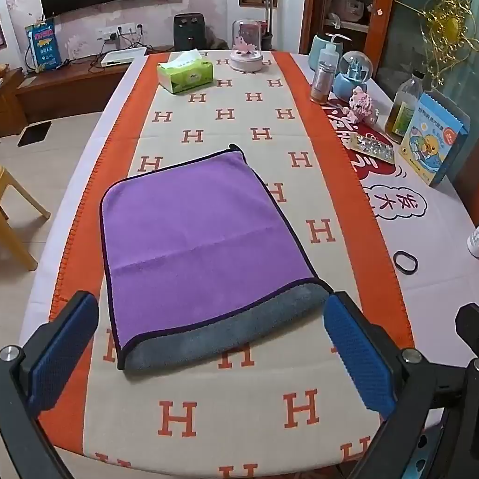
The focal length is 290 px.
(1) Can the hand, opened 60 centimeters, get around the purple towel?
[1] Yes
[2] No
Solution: [1]
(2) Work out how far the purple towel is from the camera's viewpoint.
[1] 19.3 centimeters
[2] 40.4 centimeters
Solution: [2]
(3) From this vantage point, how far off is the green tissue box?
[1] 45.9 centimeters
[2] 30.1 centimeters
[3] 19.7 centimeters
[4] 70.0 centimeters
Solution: [4]
